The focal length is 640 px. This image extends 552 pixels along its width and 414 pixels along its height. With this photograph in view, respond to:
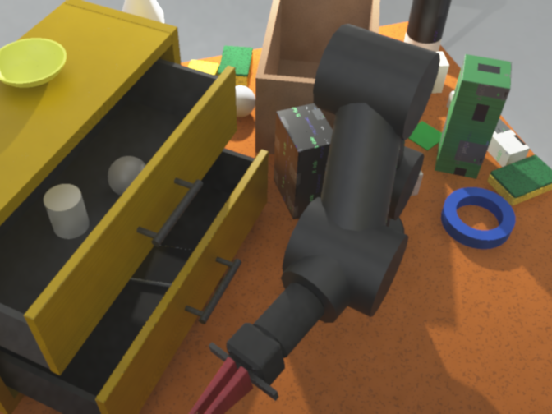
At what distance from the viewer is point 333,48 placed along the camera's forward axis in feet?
2.354

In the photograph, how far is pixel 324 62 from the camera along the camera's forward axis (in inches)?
28.34

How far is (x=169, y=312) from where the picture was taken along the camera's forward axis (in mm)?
821

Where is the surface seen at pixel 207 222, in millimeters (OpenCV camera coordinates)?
(-112, 25, 1051)

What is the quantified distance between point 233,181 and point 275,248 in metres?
0.132

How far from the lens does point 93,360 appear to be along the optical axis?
88.2 cm

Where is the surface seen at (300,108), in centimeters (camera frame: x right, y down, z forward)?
(3.9, -15.8, 103.3)

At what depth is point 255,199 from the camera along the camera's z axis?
1016 millimetres

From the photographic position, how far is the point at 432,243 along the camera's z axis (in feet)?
3.481

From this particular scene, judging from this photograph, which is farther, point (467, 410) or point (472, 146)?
point (472, 146)

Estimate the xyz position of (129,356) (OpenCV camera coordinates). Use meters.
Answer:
(-0.173, 0.177, 0.757)

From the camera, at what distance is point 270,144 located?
3.840 feet

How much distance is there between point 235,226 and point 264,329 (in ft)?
1.001

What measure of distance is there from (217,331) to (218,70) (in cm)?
57.5

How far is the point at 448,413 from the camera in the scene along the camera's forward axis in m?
0.870

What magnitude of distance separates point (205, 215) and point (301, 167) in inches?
7.28

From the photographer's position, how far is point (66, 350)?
710 millimetres

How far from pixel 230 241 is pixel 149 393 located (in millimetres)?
247

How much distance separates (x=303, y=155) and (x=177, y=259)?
0.250 meters
